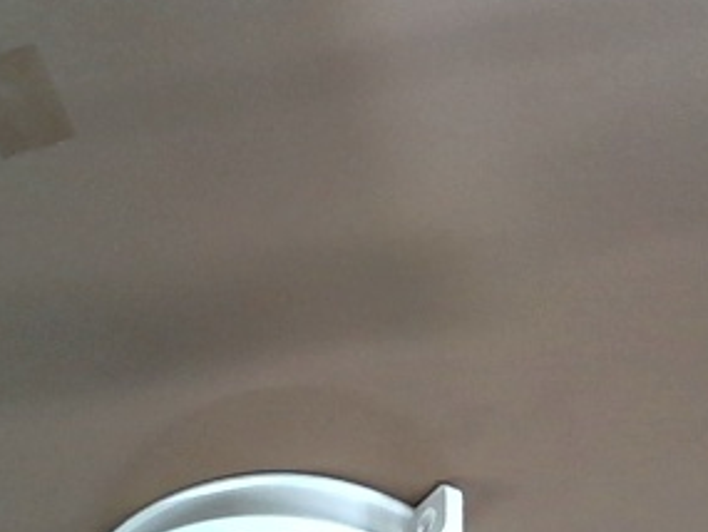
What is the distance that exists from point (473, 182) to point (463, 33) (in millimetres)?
47

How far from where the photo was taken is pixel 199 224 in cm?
31.3

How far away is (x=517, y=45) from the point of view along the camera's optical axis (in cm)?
28.8

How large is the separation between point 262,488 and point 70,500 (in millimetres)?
67

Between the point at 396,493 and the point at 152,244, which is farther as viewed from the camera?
the point at 396,493

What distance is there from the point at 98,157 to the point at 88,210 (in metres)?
0.02

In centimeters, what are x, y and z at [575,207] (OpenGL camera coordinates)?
(7.2, 1.9, -30.8)

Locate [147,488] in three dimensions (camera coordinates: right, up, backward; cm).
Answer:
(-7.2, -7.8, -35.2)

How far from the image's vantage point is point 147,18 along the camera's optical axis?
0.29m

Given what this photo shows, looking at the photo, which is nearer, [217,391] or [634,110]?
[634,110]

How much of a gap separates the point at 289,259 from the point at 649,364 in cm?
13.0

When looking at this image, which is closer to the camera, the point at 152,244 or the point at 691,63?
the point at 691,63

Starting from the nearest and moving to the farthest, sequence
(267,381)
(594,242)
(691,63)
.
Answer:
(691,63) < (594,242) < (267,381)

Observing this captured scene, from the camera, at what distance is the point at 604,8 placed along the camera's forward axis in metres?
0.28

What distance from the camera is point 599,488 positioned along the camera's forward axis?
350 mm

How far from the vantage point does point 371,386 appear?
1.098ft

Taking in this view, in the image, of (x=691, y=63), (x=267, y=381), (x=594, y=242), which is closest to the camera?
(x=691, y=63)

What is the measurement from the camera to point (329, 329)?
32.6 cm

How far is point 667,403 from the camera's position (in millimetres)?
336

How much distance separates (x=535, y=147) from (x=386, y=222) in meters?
0.05

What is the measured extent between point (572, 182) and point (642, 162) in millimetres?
23

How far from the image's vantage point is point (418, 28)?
0.941 feet

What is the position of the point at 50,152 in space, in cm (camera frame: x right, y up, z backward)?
(-9.2, 3.5, -30.5)
